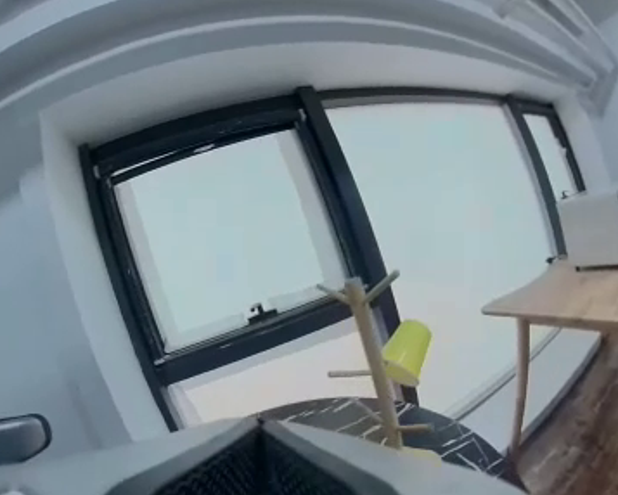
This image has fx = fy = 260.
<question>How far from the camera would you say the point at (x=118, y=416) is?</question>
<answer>Estimated at 45.2 cm.</answer>
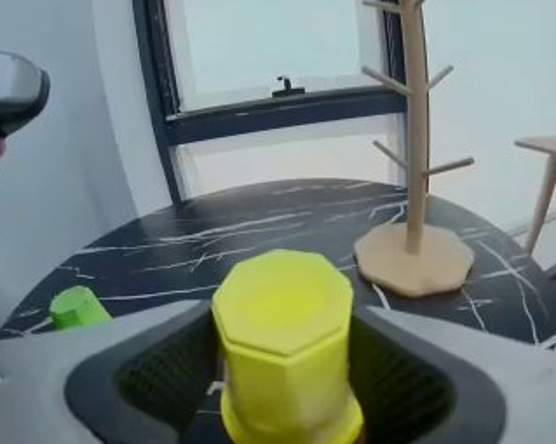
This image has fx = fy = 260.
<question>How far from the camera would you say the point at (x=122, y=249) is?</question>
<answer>Estimated at 49.0 cm.</answer>
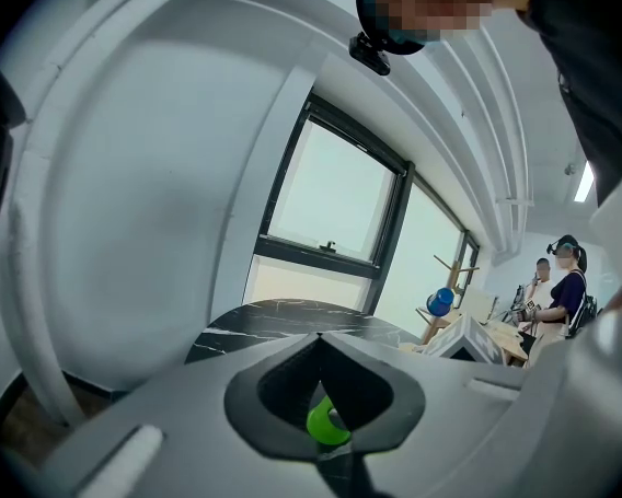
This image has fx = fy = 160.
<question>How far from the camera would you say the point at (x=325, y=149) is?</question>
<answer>Estimated at 91.4 cm.</answer>
